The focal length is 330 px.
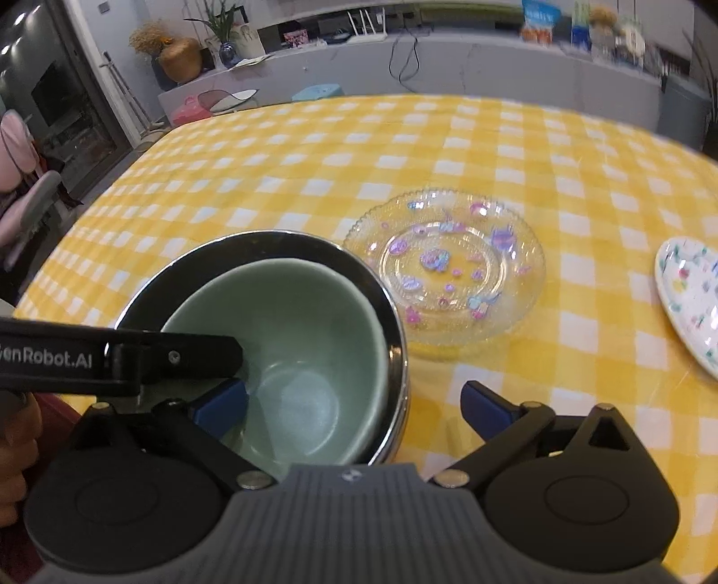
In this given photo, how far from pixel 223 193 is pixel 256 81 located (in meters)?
1.709

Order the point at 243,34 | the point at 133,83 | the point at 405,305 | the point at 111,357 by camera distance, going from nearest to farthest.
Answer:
1. the point at 111,357
2. the point at 405,305
3. the point at 243,34
4. the point at 133,83

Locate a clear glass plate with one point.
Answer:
(449, 265)

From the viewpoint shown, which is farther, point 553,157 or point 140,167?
point 140,167

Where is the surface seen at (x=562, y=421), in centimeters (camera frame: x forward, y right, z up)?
(8.1, 6.1, -3.5)

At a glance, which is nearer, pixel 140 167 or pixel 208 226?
pixel 208 226

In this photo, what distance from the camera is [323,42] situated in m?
1.425

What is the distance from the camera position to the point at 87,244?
393mm

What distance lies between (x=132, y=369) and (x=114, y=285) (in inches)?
11.69

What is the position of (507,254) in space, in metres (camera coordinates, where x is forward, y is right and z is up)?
(0.229, 0.113, 0.035)

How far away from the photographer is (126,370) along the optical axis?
0.288ft

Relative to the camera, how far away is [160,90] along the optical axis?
1.863m

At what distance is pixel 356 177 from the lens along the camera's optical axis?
323 millimetres

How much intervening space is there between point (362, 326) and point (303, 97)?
4.794ft

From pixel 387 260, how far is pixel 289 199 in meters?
0.138

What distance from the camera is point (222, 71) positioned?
159.2 centimetres

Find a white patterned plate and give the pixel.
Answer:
(691,292)

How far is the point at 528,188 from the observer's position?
0.272 meters

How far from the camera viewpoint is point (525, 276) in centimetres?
21.5
